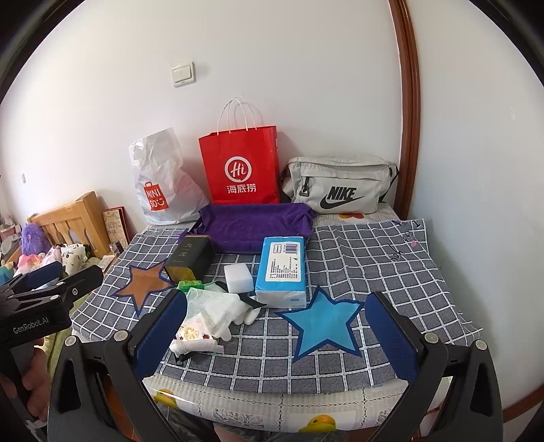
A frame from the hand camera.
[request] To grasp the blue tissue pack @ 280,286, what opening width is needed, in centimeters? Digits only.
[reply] 9.0
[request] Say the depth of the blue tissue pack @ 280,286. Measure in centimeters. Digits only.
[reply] 36.0
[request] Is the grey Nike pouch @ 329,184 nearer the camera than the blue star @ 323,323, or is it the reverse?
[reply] blue star
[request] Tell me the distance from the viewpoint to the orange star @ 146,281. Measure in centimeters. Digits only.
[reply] 45.0
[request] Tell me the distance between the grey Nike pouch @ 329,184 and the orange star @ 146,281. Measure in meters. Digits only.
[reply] 0.588
